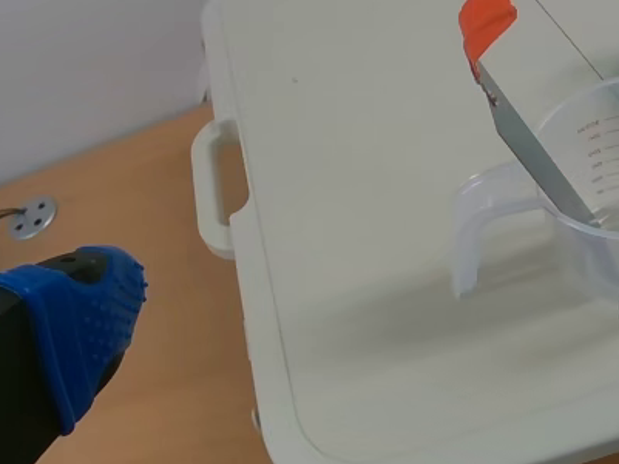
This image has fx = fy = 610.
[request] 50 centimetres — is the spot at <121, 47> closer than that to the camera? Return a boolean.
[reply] False
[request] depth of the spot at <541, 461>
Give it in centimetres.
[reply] 26.9 centimetres
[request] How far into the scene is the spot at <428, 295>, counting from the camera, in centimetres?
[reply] 33.7 centimetres
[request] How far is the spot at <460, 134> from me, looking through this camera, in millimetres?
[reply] 403 millimetres
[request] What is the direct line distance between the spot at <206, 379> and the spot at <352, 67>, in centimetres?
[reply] 33.6 centimetres
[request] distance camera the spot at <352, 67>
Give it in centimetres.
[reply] 47.8 centimetres
